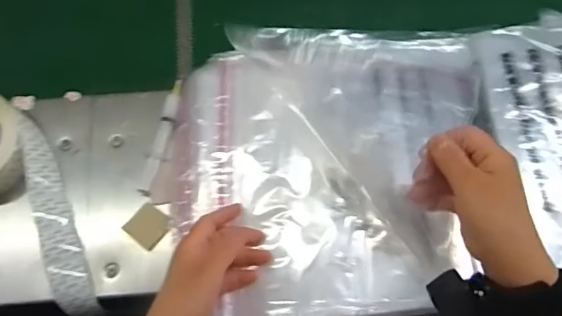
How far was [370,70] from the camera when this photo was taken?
0.54 metres

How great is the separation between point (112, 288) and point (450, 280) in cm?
33.5

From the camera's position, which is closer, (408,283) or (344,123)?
(408,283)

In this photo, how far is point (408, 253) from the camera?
18.06 inches

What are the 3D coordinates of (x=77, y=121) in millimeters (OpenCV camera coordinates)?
(-243, -44, 570)

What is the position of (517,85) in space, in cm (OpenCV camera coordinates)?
(23.8, -7.4, 50.1)

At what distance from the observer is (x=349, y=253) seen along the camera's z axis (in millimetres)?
462

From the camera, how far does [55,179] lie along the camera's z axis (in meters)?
0.54

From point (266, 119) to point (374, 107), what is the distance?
0.381ft

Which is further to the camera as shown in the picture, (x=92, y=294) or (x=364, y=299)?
(x=92, y=294)

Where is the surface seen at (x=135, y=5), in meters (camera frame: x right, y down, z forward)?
(-0.236, -0.249, 0.783)

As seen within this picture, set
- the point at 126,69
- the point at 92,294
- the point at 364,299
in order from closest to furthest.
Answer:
1. the point at 364,299
2. the point at 92,294
3. the point at 126,69

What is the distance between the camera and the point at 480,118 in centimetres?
50.0

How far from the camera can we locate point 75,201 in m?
0.54

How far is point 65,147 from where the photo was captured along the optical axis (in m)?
0.56

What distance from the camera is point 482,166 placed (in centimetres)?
38.2

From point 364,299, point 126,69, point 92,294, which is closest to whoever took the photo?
point 364,299

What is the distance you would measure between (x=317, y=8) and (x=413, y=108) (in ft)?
1.28

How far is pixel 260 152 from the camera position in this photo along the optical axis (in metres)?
0.51

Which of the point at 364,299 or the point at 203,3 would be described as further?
the point at 203,3

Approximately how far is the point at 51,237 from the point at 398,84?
1.337 feet

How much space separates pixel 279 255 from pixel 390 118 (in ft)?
0.61

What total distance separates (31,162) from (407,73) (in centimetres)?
42.2
